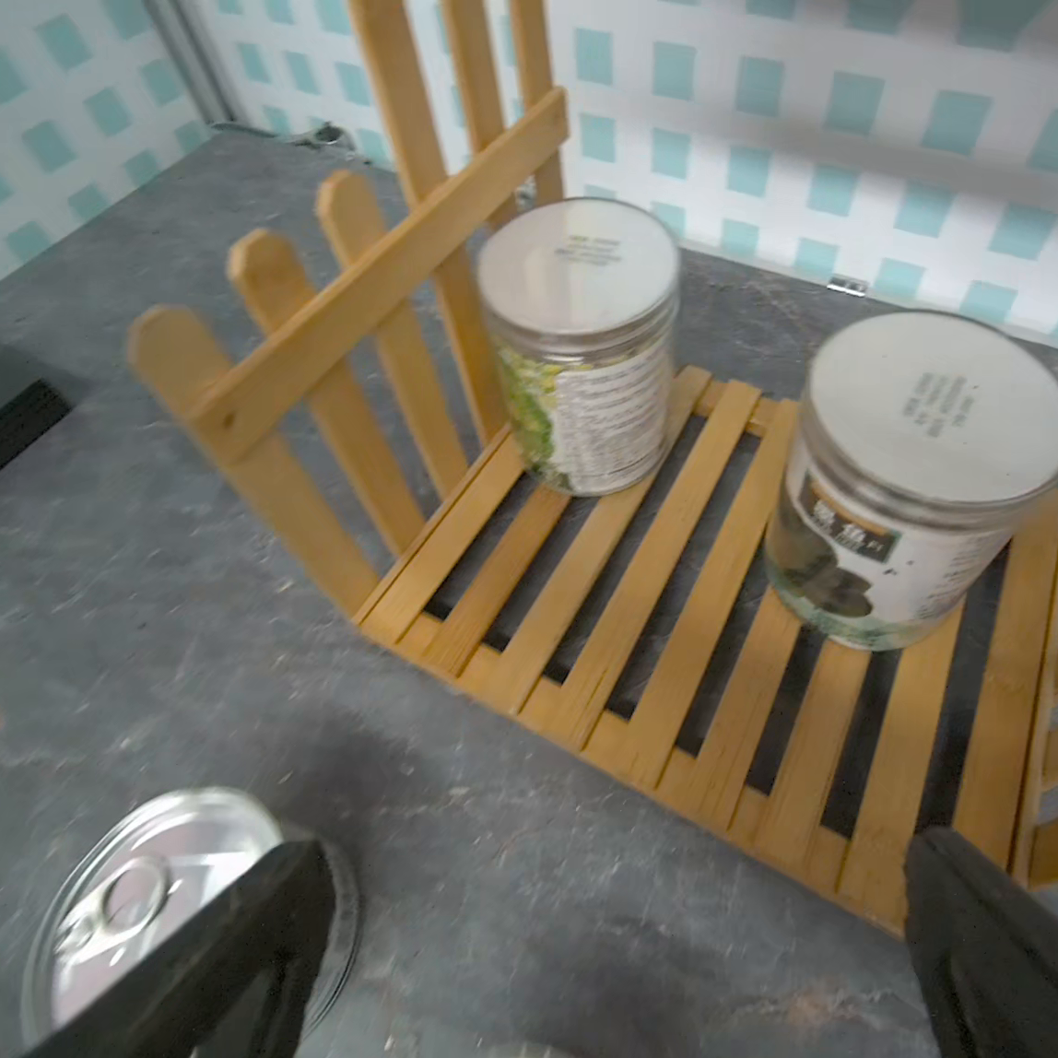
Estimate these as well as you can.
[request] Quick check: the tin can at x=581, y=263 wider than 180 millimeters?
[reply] no
